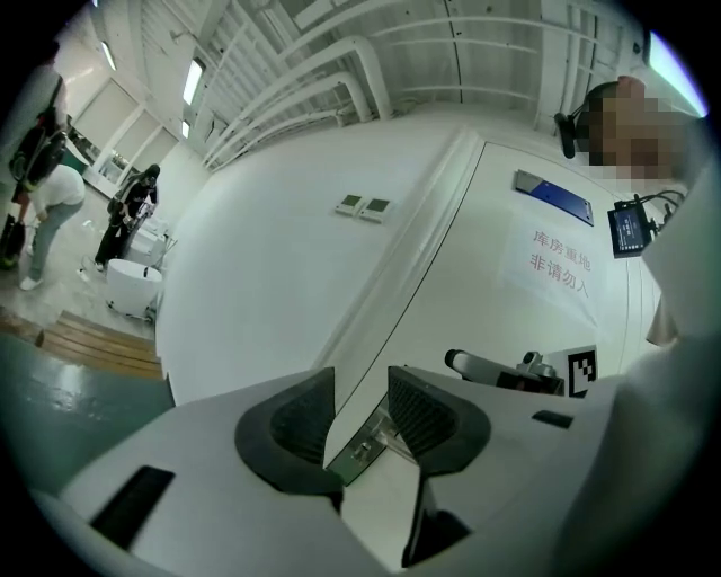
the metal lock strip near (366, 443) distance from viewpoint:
29 centimetres
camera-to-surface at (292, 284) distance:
52 centimetres
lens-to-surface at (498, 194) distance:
38 centimetres
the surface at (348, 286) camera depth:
44 centimetres
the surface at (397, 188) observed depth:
51 centimetres
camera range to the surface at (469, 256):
36 centimetres
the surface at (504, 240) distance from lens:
34 centimetres
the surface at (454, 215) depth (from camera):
42 centimetres
